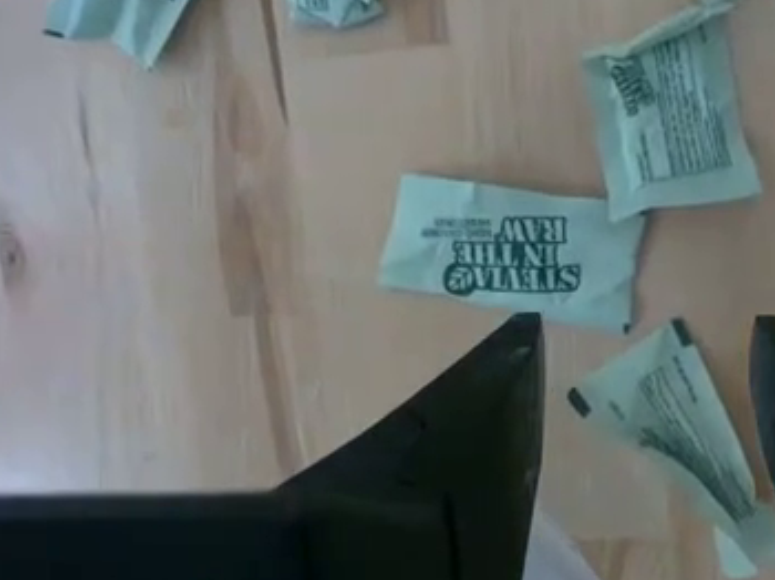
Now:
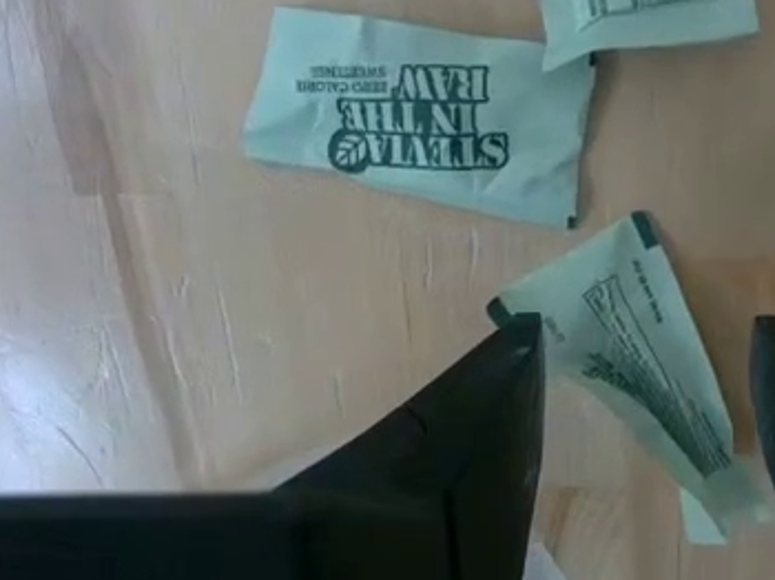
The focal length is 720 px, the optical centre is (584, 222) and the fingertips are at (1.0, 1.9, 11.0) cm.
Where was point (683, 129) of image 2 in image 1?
[710, 262]
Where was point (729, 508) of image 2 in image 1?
[755, 545]
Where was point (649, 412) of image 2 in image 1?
[690, 472]
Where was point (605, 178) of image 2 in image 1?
[652, 296]
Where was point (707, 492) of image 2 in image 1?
[739, 534]
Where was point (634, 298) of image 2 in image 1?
[675, 384]
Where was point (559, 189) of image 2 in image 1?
[617, 303]
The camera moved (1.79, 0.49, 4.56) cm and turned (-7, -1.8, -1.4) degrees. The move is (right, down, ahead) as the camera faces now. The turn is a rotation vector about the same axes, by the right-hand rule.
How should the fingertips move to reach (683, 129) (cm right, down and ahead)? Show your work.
In image 1: (710, 262)
Lens distortion: small
With the camera's turn undone = (710, 262) rotated by (7, 1.8, 1.4) degrees = (734, 177)
Parallax in x = 734 - 683 = 51 px
Pixels from centre = 734 - 584 = 150 px
Depth = (focal length * move right - pixels from centre * move ahead) / parallax = (720 * 1.79 - 150 * 4.56) / 51 = (1288.8 - 684) / 51 = 604.8 / 51 = 11.9 cm
Right of the camera = (x - centre x) * depth / focal length = (683 - 584) * 11.9 / 720 = 1.6 cm
Down from the camera = (y - centre y) * depth / focal length = (129 - 222) * 11.9 / 720 = -1.5 cm
Offset = (right, down, depth) - fingertips = (1.6, -1.5, 11.9) - (1.0, 1.9, 11.0) = (0.6, -3.4, 0.9) cm
If I closed now, would that point be between the fingertips? no
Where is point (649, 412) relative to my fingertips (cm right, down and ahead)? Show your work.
In image 1: (690, 472)
Lens distortion: small
With the camera's turn undone = (690, 472) rotated by (7, 1.8, 1.4) degrees = (704, 381)
Parallax in x = 704 - 649 = 55 px
Pixels from centre = 704 - 584 = 120 px
Depth = (focal length * move right - pixels from centre * move ahead) / parallax = (720 * 1.79 - 120 * 4.56) / 55 = (1288.8 - 547.2) / 55 = 741.6 / 55 = 13.5 cm
Right of the camera = (x - centre x) * depth / focal length = (649 - 584) * 13.5 / 720 = 1.2 cm
Down from the camera = (y - centre y) * depth / focal length = (412 - 222) * 13.5 / 720 = 3.6 cm
Offset = (right, down, depth) - fingertips = (1.2, 3.6, 13.5) - (1.0, 1.9, 11.0) = (0.2, 1.7, 2.5) cm
If I closed now, would that point be between the fingertips? no
